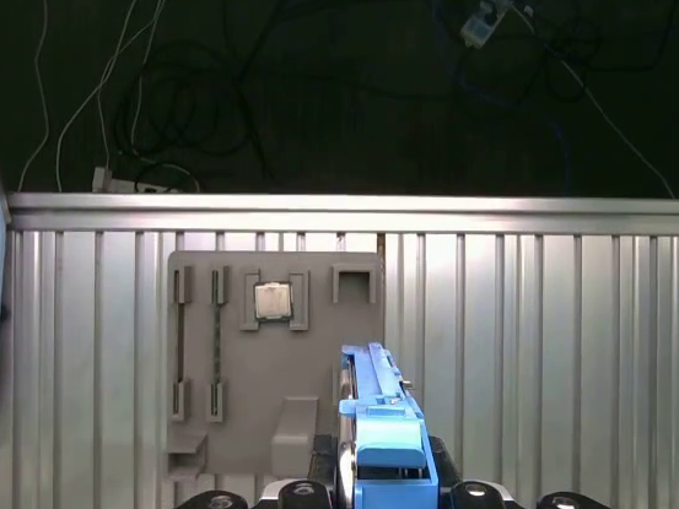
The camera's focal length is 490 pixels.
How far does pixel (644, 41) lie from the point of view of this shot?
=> The camera sees pixel (644, 41) at a depth of 135 cm.
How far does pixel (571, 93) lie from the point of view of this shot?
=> The camera sees pixel (571, 93) at a depth of 134 cm.
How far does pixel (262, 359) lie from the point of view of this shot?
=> The camera sees pixel (262, 359) at a depth of 47 cm.
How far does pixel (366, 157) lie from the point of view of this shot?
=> The camera sees pixel (366, 157) at a depth of 133 cm.
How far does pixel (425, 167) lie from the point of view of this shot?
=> The camera sees pixel (425, 167) at a depth of 133 cm.
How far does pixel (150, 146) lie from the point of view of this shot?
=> The camera sees pixel (150, 146) at a depth of 133 cm.
